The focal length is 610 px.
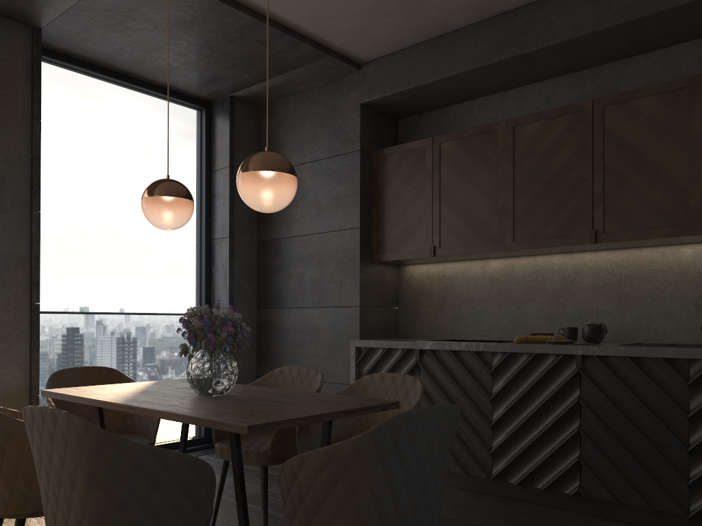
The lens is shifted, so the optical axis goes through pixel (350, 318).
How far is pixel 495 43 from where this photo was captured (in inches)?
153

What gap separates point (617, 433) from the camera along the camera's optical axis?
3.30m

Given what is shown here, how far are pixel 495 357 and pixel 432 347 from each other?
45cm

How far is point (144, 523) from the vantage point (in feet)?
5.77

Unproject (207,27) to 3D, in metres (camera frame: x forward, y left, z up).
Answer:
(3.94, 0.94, 1.90)

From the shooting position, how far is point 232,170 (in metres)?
5.14

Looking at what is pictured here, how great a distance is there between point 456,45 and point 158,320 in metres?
3.07

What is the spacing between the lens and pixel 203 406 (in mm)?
2230

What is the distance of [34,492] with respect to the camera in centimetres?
213

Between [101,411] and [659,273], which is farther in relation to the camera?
[659,273]

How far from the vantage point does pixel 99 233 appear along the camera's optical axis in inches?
180

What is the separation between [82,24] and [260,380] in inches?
103

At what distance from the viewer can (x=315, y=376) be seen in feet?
10.8

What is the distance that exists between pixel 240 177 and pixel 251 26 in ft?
6.99

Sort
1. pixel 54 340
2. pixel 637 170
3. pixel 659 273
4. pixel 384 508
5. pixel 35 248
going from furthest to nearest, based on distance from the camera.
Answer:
1. pixel 54 340
2. pixel 35 248
3. pixel 659 273
4. pixel 637 170
5. pixel 384 508

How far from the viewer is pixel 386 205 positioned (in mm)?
4627

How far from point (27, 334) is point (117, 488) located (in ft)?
8.75

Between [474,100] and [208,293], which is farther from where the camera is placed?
[208,293]

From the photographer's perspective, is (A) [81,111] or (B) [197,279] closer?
(A) [81,111]

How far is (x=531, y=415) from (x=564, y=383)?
0.93ft

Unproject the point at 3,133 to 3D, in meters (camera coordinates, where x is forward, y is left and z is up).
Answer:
(3.82, 2.19, 1.17)

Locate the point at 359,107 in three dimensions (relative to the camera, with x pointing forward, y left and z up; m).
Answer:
(4.62, -0.07, 1.61)

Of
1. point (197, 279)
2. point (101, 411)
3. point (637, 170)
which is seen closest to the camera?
point (101, 411)
